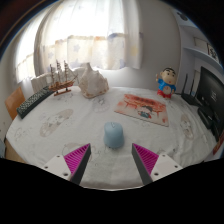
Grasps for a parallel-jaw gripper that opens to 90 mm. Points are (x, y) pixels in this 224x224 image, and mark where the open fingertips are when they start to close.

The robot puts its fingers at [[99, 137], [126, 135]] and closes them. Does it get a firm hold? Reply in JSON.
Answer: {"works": true}

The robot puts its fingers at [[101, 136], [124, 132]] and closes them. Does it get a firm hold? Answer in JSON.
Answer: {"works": true}

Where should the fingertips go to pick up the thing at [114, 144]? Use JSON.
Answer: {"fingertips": [[100, 136], [124, 133]]}

